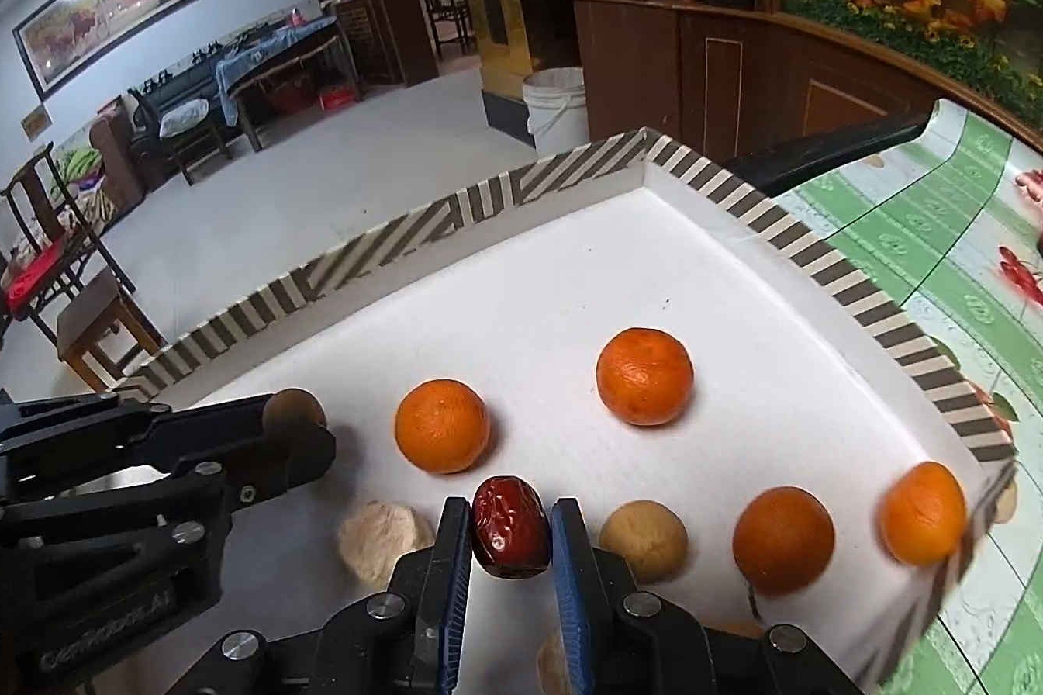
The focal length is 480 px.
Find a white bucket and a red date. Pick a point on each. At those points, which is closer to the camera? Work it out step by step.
White bucket: at (551, 91), depth ~ 148.0 cm
Red date: at (508, 519), depth ~ 11.3 cm
Compare the depths: 11.3 < 148.0
Closer: red date
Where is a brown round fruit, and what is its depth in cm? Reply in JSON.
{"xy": [784, 533], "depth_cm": 10.6}
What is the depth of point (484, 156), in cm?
192.6
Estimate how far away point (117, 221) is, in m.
2.886
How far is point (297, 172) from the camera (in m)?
2.296
